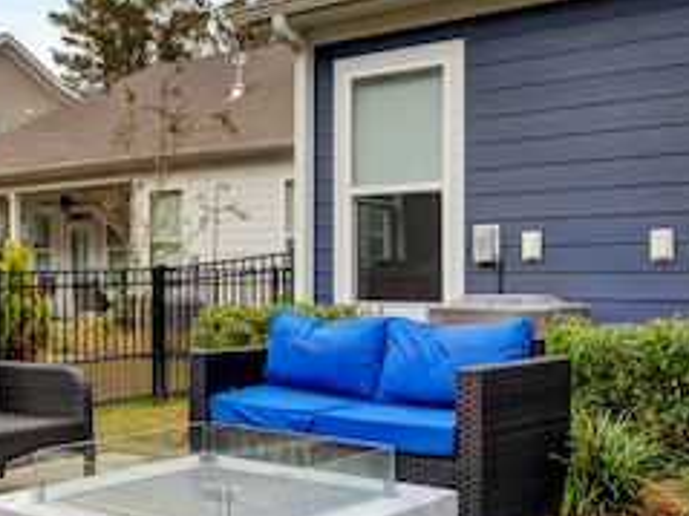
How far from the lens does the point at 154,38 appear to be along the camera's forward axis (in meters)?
27.6

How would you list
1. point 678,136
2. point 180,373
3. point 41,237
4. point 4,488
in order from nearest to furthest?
point 4,488, point 678,136, point 180,373, point 41,237

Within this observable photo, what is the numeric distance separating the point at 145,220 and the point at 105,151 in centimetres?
135

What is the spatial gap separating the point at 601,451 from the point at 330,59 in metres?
3.51

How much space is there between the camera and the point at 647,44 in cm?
609

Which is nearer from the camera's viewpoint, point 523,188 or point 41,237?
point 523,188

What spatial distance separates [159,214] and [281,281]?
136 inches

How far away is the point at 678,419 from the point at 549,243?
1620 mm

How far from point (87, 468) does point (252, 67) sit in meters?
12.2

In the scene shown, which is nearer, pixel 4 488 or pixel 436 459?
pixel 436 459

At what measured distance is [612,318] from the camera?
616 centimetres

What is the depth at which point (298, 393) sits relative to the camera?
5.13 meters

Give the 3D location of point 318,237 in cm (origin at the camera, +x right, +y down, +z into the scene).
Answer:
(-21, -14, 730)

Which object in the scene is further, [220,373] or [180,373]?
[180,373]

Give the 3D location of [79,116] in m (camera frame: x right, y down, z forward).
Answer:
(-4.50, -2.39, 16.75)

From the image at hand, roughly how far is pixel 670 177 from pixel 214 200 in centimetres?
794

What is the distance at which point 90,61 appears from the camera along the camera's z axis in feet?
91.8

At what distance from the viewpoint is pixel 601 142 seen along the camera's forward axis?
6208 millimetres

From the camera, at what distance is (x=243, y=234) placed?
42.3 ft

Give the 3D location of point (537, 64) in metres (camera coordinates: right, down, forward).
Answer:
(1.14, -1.17, 6.42)

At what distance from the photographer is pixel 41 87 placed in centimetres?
2132

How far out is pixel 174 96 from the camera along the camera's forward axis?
14944 mm

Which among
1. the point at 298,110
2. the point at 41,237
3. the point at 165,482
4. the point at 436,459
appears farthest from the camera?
the point at 41,237
